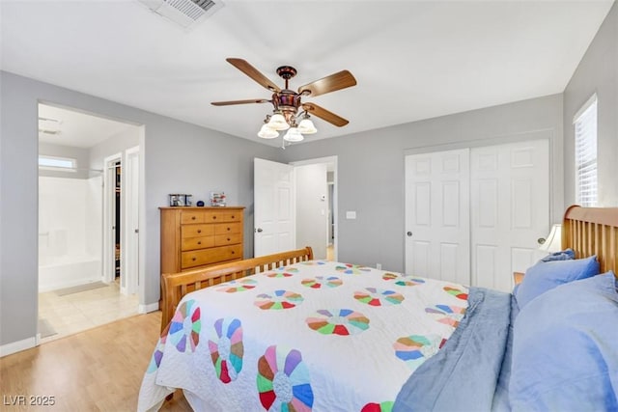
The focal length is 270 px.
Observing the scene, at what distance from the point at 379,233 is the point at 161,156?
314cm

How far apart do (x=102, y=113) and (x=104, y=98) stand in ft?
0.52

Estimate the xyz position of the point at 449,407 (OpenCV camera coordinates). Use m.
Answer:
(0.42, 0.60, 0.81)

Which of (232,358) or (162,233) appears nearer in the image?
(232,358)

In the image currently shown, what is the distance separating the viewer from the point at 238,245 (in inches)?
153

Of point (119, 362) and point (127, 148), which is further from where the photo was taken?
point (127, 148)

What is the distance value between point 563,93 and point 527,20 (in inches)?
62.5

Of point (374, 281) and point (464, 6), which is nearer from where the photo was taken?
point (464, 6)

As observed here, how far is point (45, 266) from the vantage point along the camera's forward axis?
13.9 ft

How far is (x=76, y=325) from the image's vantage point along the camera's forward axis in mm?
2953

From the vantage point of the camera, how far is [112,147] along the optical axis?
452 cm

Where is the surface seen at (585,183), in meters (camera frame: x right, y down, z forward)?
(2.32, -0.19, 2.29)

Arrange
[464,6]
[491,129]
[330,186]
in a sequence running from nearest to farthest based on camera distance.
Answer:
[464,6] < [491,129] < [330,186]

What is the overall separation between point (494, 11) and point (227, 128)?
3323 mm

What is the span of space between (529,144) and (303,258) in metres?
2.81

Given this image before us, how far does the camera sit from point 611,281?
103cm

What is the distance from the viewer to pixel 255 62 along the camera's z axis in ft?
7.16

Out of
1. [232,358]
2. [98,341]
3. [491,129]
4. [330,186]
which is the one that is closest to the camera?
[232,358]

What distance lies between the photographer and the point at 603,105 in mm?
1724

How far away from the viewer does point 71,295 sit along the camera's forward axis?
3902 mm

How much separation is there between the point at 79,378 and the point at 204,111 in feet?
9.22

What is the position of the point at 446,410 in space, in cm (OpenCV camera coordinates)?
(40, 60, 80)

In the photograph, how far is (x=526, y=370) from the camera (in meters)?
0.80
